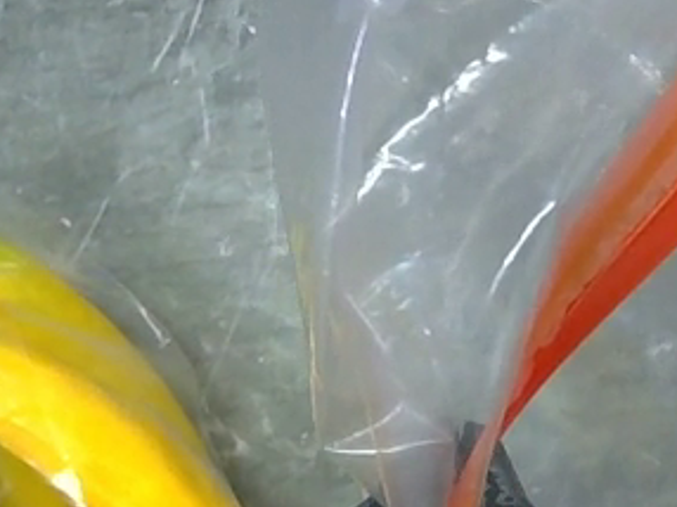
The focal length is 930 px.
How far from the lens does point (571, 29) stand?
12.20 inches

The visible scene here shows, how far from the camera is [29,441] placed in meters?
0.26

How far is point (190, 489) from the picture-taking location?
0.27 metres

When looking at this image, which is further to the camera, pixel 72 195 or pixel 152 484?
pixel 72 195

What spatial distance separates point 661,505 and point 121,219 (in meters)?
0.21

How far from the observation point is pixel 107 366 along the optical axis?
28.3 centimetres

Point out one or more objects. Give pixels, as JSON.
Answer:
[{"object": "zip-top bag", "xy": [529, 114]}]

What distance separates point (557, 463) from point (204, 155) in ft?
0.54

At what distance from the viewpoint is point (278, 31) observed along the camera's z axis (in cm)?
34.4

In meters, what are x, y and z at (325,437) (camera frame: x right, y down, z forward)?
(-0.004, 0.063, 0.320)

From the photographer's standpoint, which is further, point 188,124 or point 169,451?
point 188,124

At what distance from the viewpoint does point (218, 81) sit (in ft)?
1.15

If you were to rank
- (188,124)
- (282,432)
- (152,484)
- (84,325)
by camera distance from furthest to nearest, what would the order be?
1. (188,124)
2. (282,432)
3. (84,325)
4. (152,484)

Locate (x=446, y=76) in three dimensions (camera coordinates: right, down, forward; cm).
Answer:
(3.7, -5.9, 31.7)

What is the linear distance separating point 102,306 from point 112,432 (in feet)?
0.30

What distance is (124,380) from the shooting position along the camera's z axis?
284 mm

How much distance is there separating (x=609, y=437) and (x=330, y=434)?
0.311ft

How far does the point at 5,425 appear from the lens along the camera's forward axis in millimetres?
264
